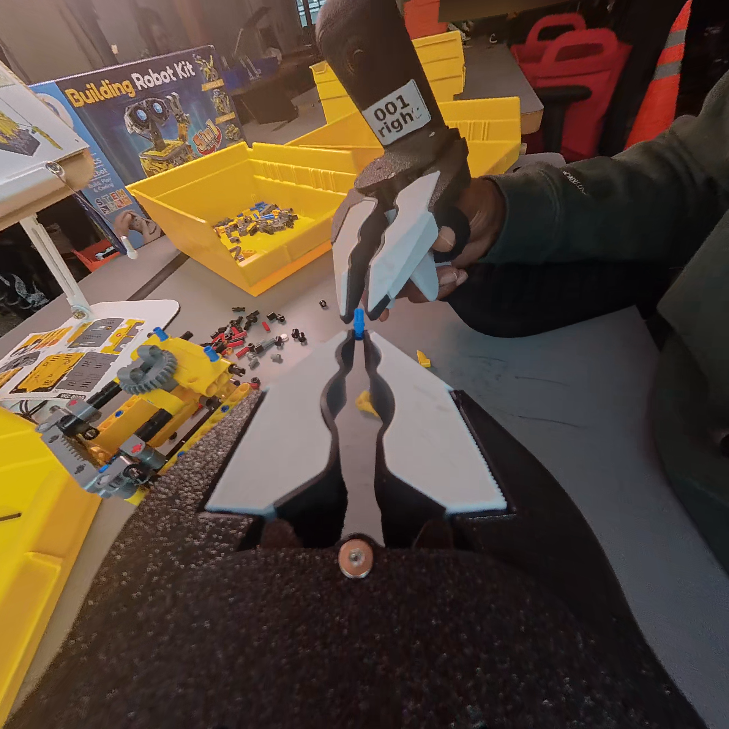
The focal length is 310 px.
pixel (527, 166) depth estimate: 26.4 centimeters
depth of pixel (39, 289): 185.3 centimeters
estimated depth of the kit box at (150, 98): 49.1 centimeters
the small blue pin at (358, 320) camera distance: 15.1 centimeters
the kit box at (150, 98)–the yellow brick model at (158, 394) distance: 59.9 centimeters
closest between pixel (504, 63) and pixel (516, 270): pixel (516, 270)
camera proximity pixel (120, 476) vs the yellow brick model at (158, 394): pixel (120, 476)
pixel (242, 457) distance from lens: 7.4 centimeters
